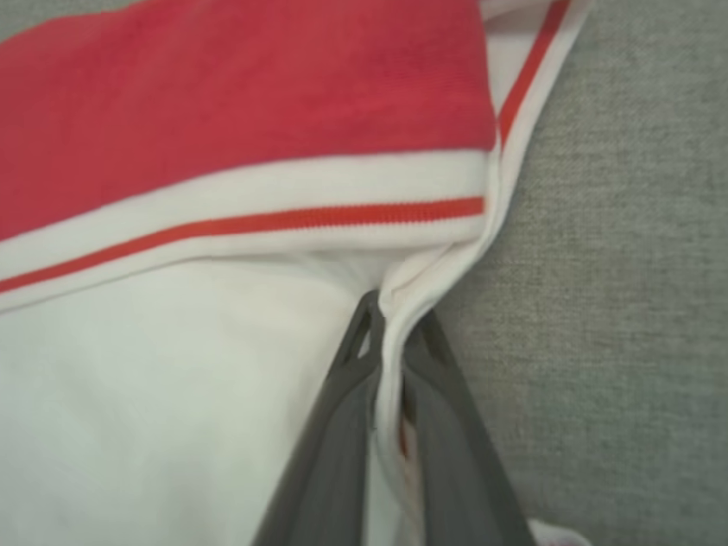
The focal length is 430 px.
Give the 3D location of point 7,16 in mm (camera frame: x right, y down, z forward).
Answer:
(-134, -96, 155)

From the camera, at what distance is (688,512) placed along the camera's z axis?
0.08m

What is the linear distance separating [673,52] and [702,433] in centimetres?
7.8

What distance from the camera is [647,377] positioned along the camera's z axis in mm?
81

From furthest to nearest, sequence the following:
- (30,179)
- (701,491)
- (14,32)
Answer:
(14,32), (30,179), (701,491)

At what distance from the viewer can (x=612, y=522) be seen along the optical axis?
0.08 metres

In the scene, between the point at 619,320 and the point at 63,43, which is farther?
the point at 63,43

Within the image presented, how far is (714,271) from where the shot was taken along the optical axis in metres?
0.08

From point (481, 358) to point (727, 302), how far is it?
0.05 metres

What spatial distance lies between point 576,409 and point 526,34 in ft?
0.27

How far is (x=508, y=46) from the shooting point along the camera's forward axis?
92 millimetres

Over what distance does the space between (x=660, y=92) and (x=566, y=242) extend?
0.04m

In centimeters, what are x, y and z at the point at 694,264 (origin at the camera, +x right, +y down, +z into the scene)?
(6.5, -0.2, 8.1)

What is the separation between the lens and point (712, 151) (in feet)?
0.27

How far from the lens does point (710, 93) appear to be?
0.275 feet

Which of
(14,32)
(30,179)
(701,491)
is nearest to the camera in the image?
(701,491)

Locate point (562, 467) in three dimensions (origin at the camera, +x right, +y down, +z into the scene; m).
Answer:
(0.040, 0.039, 0.084)

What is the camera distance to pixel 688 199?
3.24 inches

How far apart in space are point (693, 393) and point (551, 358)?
0.03 meters

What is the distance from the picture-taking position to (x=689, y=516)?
3.03 inches

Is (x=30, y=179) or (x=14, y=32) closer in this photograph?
(x=30, y=179)

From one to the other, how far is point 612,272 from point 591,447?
0.04 m

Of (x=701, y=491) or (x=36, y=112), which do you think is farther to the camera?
(x=36, y=112)
